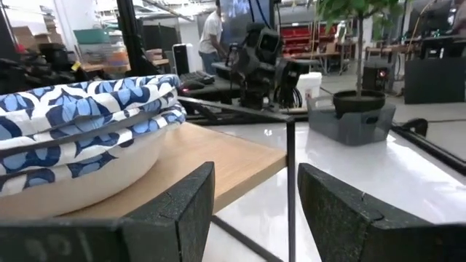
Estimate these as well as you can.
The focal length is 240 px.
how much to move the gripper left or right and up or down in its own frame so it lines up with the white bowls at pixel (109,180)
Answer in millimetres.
93 millimetres left and 28 millimetres down.
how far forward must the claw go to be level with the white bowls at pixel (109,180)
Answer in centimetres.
4 centimetres.
